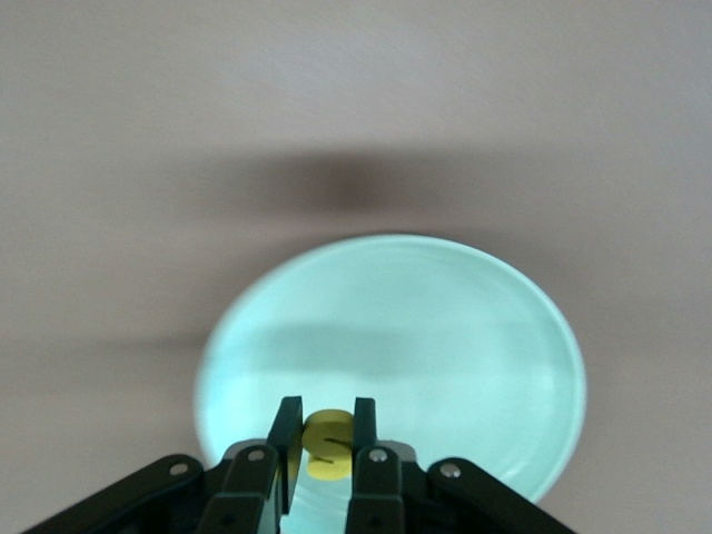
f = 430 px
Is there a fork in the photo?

No, there is no fork in the photo.

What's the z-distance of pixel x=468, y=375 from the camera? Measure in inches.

about 9.5 inches

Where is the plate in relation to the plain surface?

The plate is resting on the plain surface.

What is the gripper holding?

A small yellow object

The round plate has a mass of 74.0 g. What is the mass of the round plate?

74.0 g

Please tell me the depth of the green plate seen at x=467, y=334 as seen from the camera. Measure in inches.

about 9.2 inches

